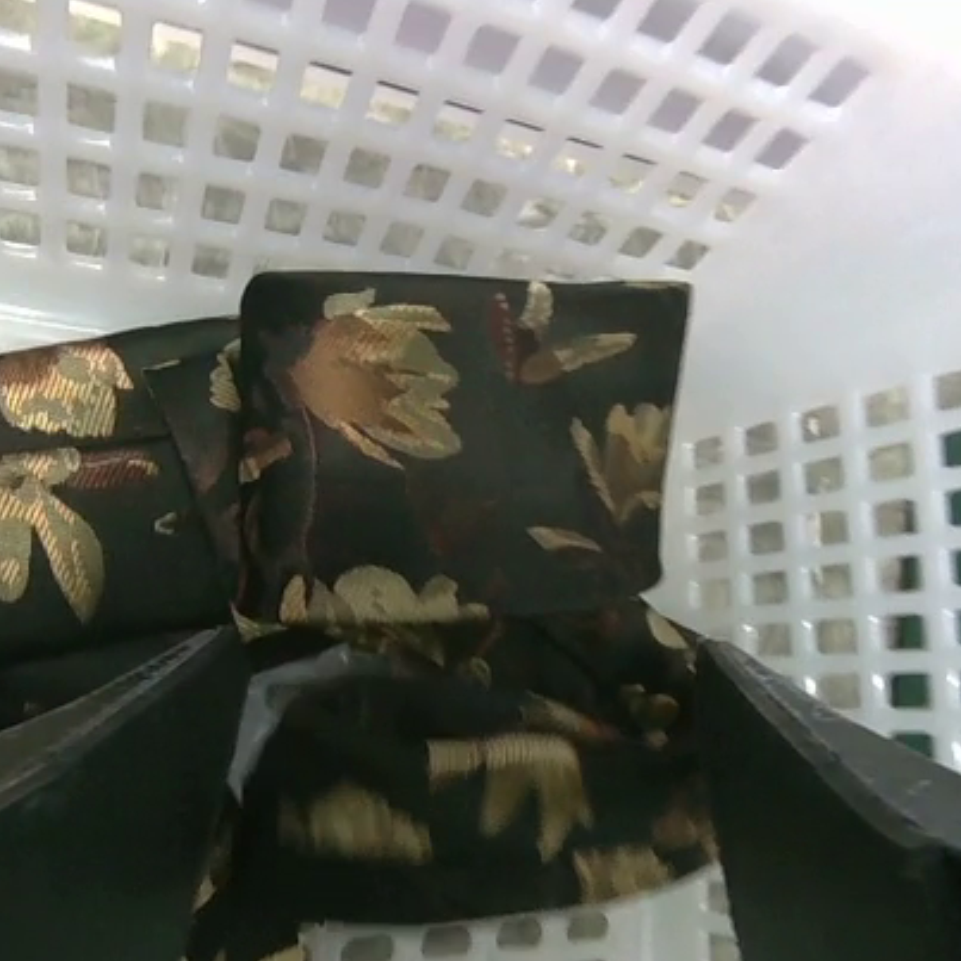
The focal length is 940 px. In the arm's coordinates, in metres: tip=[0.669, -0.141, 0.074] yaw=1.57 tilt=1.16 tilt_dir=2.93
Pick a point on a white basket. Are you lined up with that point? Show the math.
White basket: at (904, 184)
Spot straight below the gripper: (448, 662)
Offset right in the image: about 0.058 m
Offset up in the image: about 0.077 m
Image right, in the arm's axes = (cos(yaw), sin(yaw)) = (cos(1.57), sin(1.57)) = (0.001, 1.000)
Image up, in the arm's axes = (-sin(yaw), cos(yaw)) = (-1.000, 0.001)
Move = offset right * image right + offset up * image up = 0.058 * (0.001, 1.000) + 0.077 * (-1.000, 0.001) = (-0.077, 0.058) m
Target = tip + move = (0.669, -0.141) + (-0.077, 0.058) = (0.592, -0.083) m
Length of the move = sqrt((-0.077)^2 + 0.058^2) = 0.096 m
Lined up (within 0.02 m)? 0.096 >= 0.02, so no
